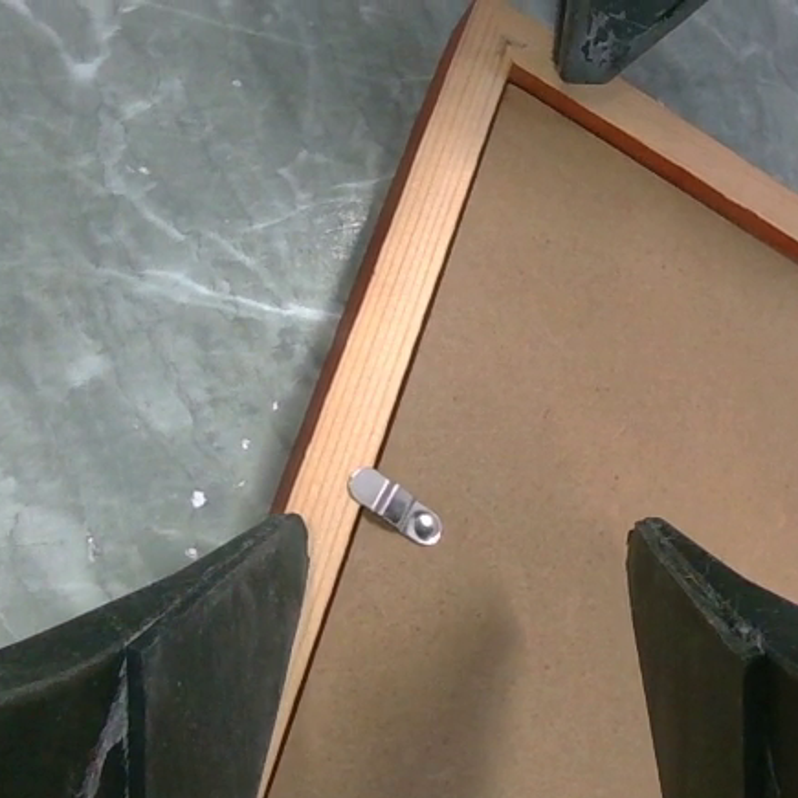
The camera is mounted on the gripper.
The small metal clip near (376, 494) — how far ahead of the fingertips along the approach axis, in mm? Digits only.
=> 14
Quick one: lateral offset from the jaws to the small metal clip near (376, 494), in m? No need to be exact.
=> left: 0.02
